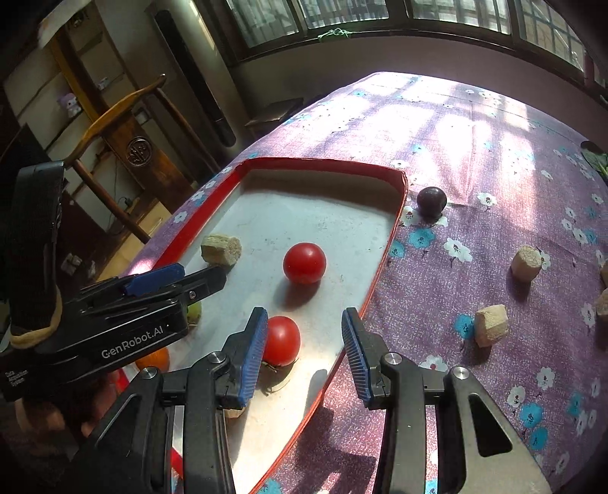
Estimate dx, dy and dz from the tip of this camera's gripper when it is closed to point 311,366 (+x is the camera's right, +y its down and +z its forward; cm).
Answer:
(0.5, 4.1, 1.7)

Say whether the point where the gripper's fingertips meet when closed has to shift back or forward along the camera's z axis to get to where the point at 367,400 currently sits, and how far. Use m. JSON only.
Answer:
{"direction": "back", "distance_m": 0.064}

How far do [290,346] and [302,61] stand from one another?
1.581 meters

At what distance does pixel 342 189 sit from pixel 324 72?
4.418 ft

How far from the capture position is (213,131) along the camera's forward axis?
1.610 m

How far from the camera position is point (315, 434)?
11.8 centimetres

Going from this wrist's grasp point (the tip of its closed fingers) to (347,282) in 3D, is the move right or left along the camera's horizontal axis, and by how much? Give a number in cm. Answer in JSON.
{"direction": "right", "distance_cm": 3.3}

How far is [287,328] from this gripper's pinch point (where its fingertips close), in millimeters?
20

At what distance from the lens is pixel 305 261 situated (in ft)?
0.541

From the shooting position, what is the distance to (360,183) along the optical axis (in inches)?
8.64

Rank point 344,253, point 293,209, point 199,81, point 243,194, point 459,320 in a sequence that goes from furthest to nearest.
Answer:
point 199,81 → point 243,194 → point 293,209 → point 344,253 → point 459,320

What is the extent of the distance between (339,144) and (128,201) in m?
1.885

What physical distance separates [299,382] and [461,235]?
0.175 meters

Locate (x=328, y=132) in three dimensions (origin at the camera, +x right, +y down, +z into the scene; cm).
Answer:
(4.1, -18.8, 32.6)

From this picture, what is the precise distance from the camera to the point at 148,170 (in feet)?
1.958

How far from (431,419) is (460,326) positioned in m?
0.066

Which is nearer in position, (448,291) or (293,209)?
(448,291)

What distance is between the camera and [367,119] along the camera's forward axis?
1.057 ft

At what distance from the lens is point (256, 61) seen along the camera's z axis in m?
1.247

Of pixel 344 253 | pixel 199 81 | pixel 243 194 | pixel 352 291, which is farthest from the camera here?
pixel 199 81

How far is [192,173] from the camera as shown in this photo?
5.836 ft

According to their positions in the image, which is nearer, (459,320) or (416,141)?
(459,320)

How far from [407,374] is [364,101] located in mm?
457

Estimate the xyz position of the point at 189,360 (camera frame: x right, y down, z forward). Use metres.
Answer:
(-0.098, 0.093, 0.172)

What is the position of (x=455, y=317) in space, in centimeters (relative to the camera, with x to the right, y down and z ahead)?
(10.6, 4.4, 13.2)

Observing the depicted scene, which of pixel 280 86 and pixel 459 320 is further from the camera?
pixel 280 86

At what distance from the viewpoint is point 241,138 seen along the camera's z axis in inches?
66.73
